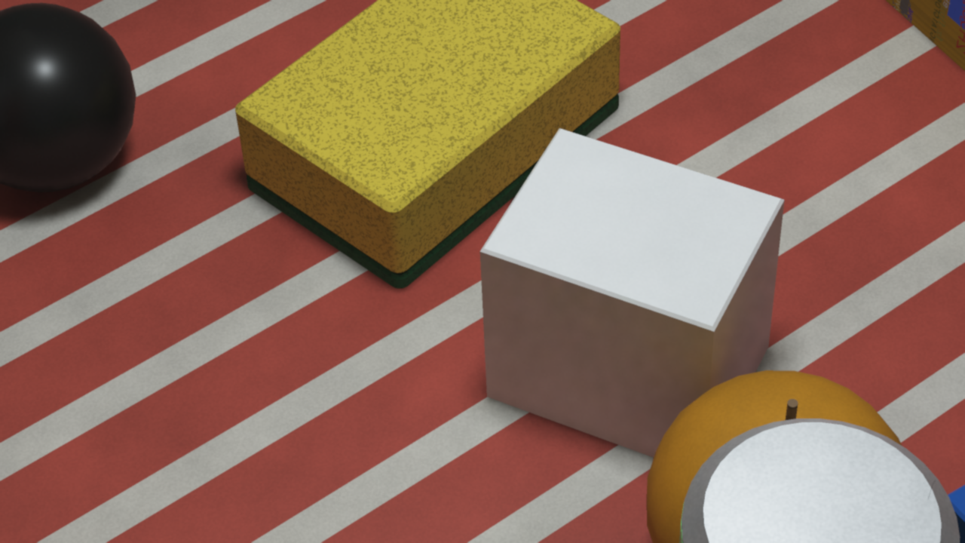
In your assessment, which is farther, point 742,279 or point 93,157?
point 93,157

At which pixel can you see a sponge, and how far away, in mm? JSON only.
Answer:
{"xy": [424, 121], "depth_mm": 619}

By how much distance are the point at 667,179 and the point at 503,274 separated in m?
0.052

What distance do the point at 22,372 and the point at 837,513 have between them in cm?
28.4

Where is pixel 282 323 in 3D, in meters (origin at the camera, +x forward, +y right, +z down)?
(0.617, -0.058, 0.015)

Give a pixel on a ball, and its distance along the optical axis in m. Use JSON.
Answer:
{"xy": [59, 97], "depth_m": 0.615}

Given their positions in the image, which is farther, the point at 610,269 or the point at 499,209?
the point at 499,209

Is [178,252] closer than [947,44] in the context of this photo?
Yes

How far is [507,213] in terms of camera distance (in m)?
0.558

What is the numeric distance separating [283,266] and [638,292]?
0.136 m

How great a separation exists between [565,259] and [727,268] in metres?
0.041

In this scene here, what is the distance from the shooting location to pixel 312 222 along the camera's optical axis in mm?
636

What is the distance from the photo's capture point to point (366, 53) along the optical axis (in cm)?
63.9

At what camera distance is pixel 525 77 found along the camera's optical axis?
2.067ft

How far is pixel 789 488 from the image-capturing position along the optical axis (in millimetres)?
410

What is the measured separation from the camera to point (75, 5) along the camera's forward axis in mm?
712

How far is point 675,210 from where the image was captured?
1.825 ft

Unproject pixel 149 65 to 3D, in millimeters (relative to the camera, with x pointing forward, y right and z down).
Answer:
(691, -108, -67)

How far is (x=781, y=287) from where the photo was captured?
24.41 inches
